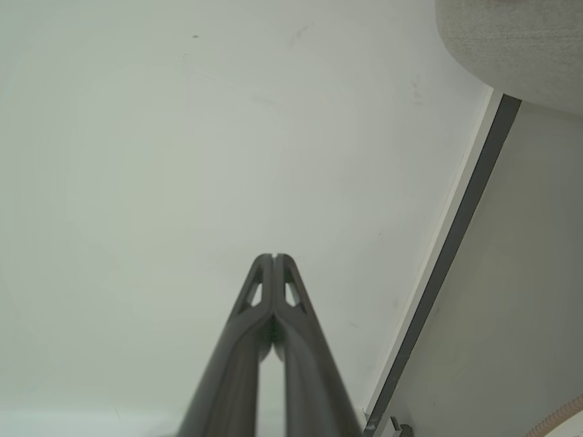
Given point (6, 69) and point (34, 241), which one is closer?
point (6, 69)

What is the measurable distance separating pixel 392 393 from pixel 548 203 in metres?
0.695

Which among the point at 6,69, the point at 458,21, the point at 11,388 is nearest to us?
the point at 458,21

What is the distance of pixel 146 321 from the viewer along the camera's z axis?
772 mm

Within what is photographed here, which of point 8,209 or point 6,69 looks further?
point 8,209

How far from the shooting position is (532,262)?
1.872 ft

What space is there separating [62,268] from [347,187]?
650 mm

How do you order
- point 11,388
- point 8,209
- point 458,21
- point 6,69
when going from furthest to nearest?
point 11,388 → point 8,209 → point 6,69 → point 458,21

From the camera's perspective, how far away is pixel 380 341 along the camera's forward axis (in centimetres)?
85.6

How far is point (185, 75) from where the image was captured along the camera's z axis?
0.552 meters

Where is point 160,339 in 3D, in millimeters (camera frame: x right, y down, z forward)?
(-342, 313, 800)

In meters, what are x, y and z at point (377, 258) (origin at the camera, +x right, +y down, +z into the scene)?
(0.194, 0.091, 0.741)

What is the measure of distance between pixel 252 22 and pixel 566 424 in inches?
26.47

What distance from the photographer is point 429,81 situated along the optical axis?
1.935 feet

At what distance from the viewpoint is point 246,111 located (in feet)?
1.917

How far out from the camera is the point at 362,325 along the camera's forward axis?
825 millimetres

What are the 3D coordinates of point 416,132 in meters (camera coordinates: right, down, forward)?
(0.233, -0.161, 0.627)

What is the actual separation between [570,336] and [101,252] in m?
0.872

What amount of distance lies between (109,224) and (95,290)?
186 millimetres

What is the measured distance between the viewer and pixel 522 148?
62.2 cm

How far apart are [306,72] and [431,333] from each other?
689 mm

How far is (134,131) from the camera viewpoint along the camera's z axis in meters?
0.582

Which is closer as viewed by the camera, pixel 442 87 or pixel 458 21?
pixel 458 21
